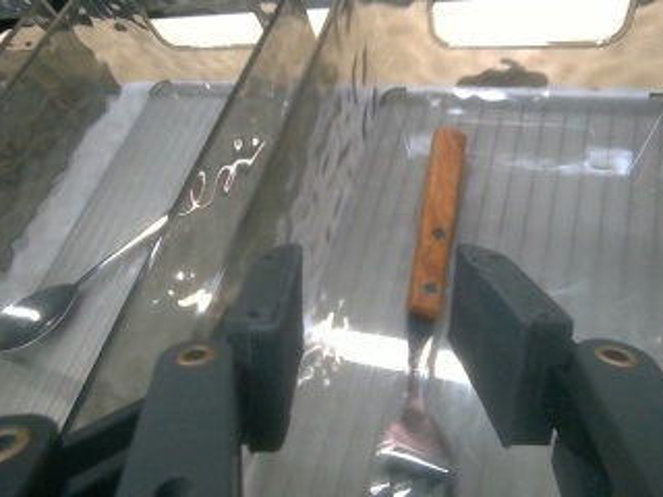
**Question:** From this vantage point, how far off is the point at 17,297? Use cm. Leave out the unit.
**Answer:** 28.1

**Question:** Any idea how far the point at 382,174 is from the point at 479,303? Use cm. Leave out the unit.
**Answer:** 16.6

**Question:** Out of the point at 334,104 and the point at 479,303, which one is the farther away?
**Answer:** point at 334,104

**Question:** Need the closer of the point at 382,174 and the point at 237,75 to the camera.
**Answer:** point at 382,174

**Question:** What's the depth of the point at 436,458 in this frame? Use cm. Leave out the unit.
**Answer:** 17.2

**Question:** How much distance separates the camera from the point at 210,170? Use cm. Leave out the unit.
**Answer:** 18.1

